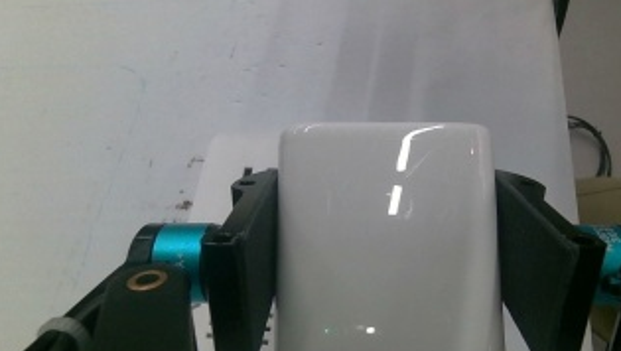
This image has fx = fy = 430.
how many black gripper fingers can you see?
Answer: two
How far away from the viewer does the spot at pixel [371, 148] sit (centimetres)?
Answer: 9.5
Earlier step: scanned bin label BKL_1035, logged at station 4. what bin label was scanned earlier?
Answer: BKL_1035
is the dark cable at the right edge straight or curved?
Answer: curved
From the camera, how far is the spot at pixel [318, 58] (centimetres)?
Answer: 32.5
Find the difference in distance from the camera, the spot at pixel [269, 2] versus the spot located at [387, 243]. (Unit: centimetres)
Answer: 27.3
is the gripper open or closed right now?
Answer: It's closed on a glossy white object.
Camera-to-spot at pixel [314, 38] range (centimetres)?
Answer: 33.5
